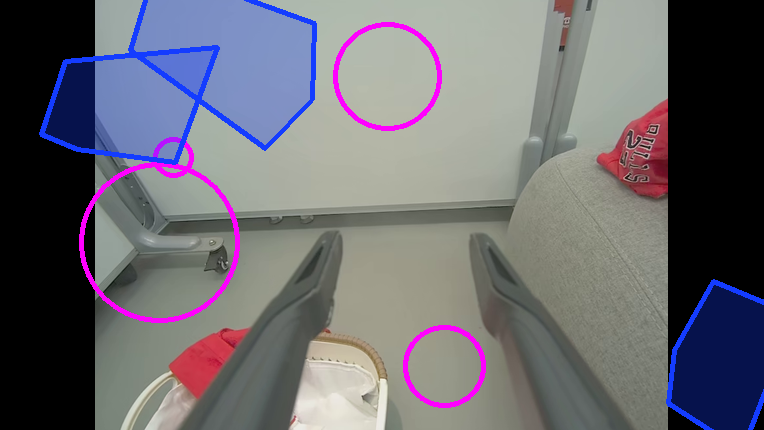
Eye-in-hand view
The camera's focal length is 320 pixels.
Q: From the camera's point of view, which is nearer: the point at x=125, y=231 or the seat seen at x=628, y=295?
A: The seat seen at x=628, y=295.
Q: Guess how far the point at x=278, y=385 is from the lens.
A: 6.6 cm.
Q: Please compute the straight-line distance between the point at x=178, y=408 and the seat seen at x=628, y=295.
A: 56.7 cm.
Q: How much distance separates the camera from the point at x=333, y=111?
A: 73.0 cm.
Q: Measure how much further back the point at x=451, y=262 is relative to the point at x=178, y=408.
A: 33.9 cm.
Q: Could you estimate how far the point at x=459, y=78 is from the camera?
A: 66.1 cm.
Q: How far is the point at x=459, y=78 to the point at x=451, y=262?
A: 40.8 cm.
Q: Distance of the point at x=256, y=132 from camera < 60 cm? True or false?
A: False.
